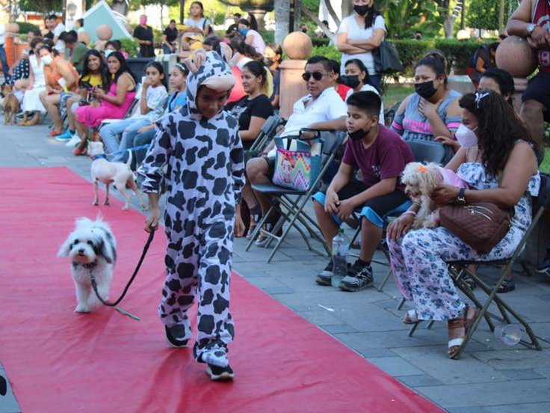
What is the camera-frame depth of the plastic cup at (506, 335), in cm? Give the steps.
Opposite edges: (494, 334), (522, 334)
Physical span parallel to the image plane: about 16.5 cm
Apparent span = 522 - 494 = 28 px
Focal length: about 930 px
Depth = focal length * physical span / apparent span = 930 * 16.5 / 28 = 548.0 cm
